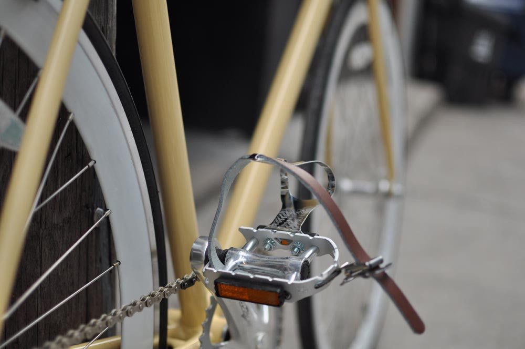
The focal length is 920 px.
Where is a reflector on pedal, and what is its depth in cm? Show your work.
Location: (250, 291)
Opposite edges: (215, 286), (284, 297)
Span in pixels = √((284 - 215)² + (297 - 286)²) = 70 px
Real span ≈ 5.4 cm
Distance from the camera = focal length · real span / span in pixels = 920 · 5.4 / 70 = 71.0 cm
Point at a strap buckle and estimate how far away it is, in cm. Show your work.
Location: (363, 269)
Opposite edges: (344, 273), (391, 263)
Span in pixels = √((391 - 344)² + (273 - 263)²) = 48 px
Real span ≈ 3.8 cm
Distance from the camera = focal length · real span / span in pixels = 920 · 3.8 / 48 = 72.8 cm
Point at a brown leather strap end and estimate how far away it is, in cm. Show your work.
Location: (400, 302)
Opposite edges: (379, 273), (422, 332)
Span in pixels = √((422 - 379)² + (332 - 273)²) = 73 px
Real span ≈ 5.9 cm
Distance from the camera = focal length · real span / span in pixels = 920 · 5.9 / 73 = 74.4 cm
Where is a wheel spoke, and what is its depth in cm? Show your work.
Location: (48, 170)
Opposite edges: (25, 227), (71, 113)
Span in pixels = √((71 - 25)² + (227 - 113)²) = 123 px
Real span ≈ 9.5 cm
Distance from the camera = focal length · real span / span in pixels = 920 · 9.5 / 123 = 71.1 cm
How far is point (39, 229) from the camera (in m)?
0.836
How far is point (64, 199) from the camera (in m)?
0.850
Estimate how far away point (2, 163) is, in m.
0.808
